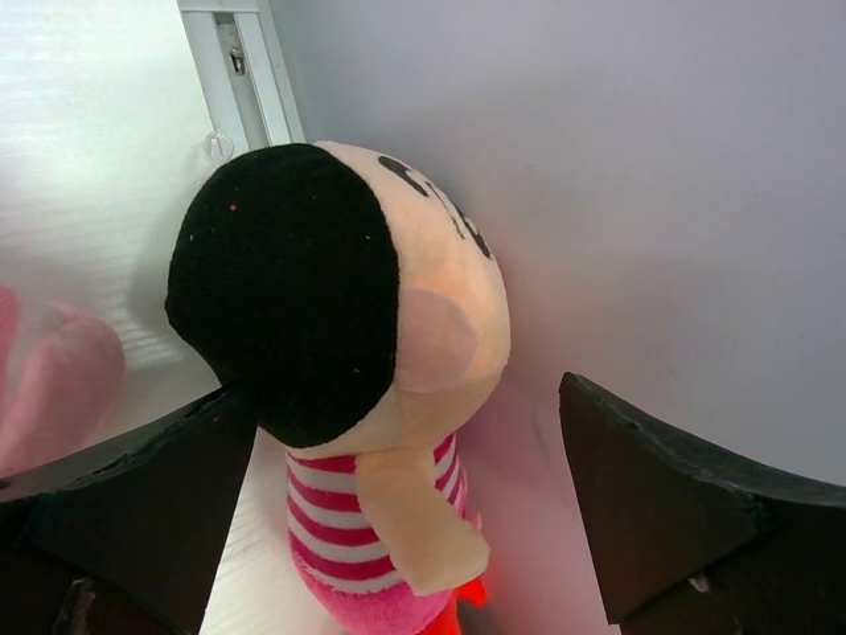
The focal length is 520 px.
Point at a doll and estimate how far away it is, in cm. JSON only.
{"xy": [333, 285], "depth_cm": 13.6}
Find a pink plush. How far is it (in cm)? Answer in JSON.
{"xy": [62, 367], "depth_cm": 12.8}
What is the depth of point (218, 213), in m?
0.141
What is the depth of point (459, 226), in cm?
15.7
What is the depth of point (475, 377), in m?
0.154
